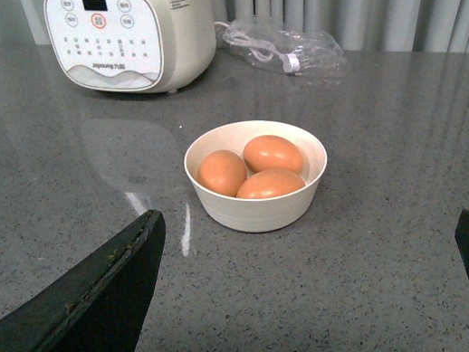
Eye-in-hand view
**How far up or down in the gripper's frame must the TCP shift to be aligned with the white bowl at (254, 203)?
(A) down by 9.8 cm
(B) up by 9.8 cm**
A

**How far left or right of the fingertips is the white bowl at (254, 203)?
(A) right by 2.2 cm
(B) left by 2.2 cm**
B

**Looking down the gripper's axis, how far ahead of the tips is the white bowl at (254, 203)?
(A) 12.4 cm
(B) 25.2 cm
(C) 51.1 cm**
A

